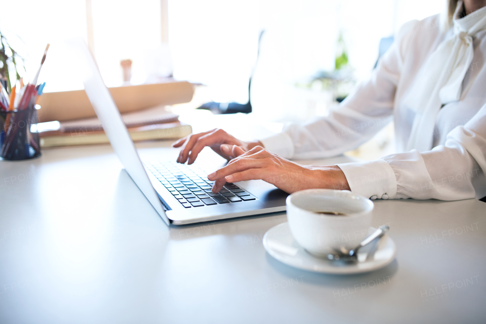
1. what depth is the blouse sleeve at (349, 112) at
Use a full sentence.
Seen from the camera, the blouse sleeve at (349, 112) lies at a depth of 1267 millimetres.
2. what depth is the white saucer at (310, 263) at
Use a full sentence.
Seen from the camera, the white saucer at (310, 263) lies at a depth of 600 millimetres.
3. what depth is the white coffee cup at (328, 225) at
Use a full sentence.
Seen from the camera, the white coffee cup at (328, 225) lies at a depth of 582 millimetres.
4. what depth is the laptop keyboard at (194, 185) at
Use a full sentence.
Seen from the camera, the laptop keyboard at (194, 185) lies at a depth of 864 millimetres.
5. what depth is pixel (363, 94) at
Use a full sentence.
Seen from the camera, pixel (363, 94) lies at a depth of 1289 millimetres.
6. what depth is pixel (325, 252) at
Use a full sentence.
Seen from the camera, pixel (325, 252) lies at a depth of 602 millimetres.
